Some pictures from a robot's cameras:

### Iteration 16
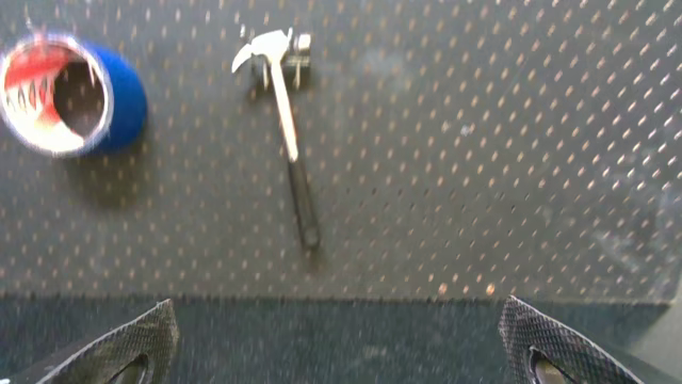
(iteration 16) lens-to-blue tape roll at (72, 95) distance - 0.315 metres

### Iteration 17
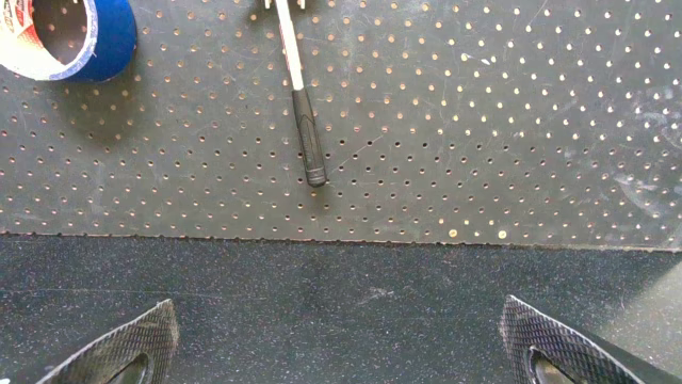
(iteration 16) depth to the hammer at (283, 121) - 0.312 metres
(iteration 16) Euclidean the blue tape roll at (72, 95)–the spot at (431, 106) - 0.326 metres
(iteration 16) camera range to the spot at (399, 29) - 0.302 metres
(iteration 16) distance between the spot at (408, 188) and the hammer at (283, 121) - 0.133 metres
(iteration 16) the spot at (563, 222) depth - 0.349 metres
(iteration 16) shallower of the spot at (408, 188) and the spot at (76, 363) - The spot at (76, 363)
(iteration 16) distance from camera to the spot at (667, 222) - 0.352 metres
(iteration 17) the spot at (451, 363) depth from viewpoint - 0.246 metres
